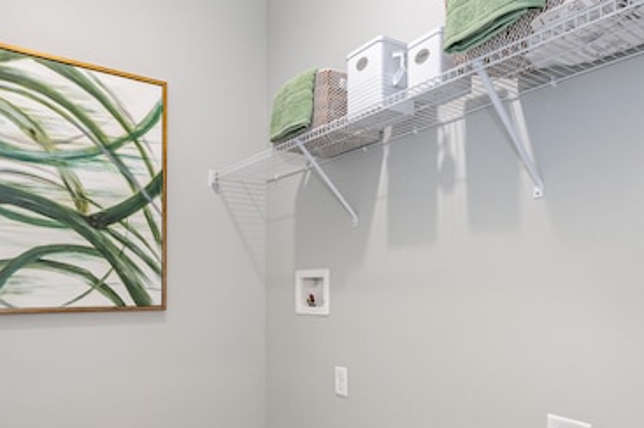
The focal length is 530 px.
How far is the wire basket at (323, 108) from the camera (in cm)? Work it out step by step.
Edge pixels: (269, 133), (381, 133)
True size ≈ 37.1 cm
Size in the image = 381 - 269 = 112 px
Distance = focal length × true size / size in the image = 530 × 37.1 / 112 = 175.6 cm
